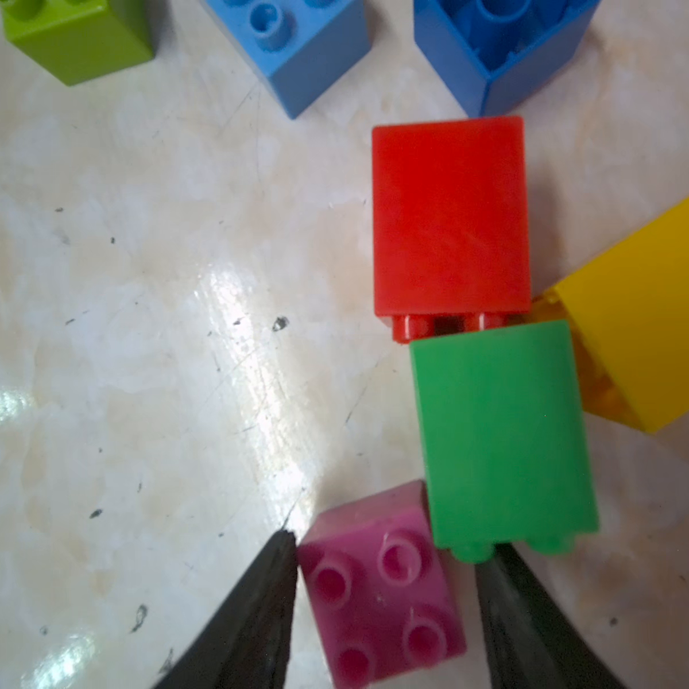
Q1. Suppose the picture is mirrored left-to-right. Is the blue brick at (x=302, y=41) then to the right or left of the red lego brick at (x=451, y=228)?
A1. right

Q2. Placing cropped thumbnails of the dark green plastic brick at (x=497, y=388) and the blue brick at (x=302, y=41) side by side in their original left-to-right order, which would be at the right end, the dark green plastic brick at (x=497, y=388) or the blue brick at (x=302, y=41)?
A2. the dark green plastic brick

Q3. To list the pink lego brick at (x=371, y=565) after the dark green plastic brick at (x=497, y=388) when naming things across the image from one edge to the other, which edge, left or right, do you begin at?
A3. right

Q4. If fog creeps into the image from the top edge, which of the blue brick at (x=302, y=41) or the red lego brick at (x=451, y=228) is swallowed first?
A4. the blue brick

Q5. If a banner gradually covered the image from the bottom up, which of the pink lego brick at (x=371, y=565) or the blue brick at (x=302, y=41) would be hidden first?
A5. the pink lego brick

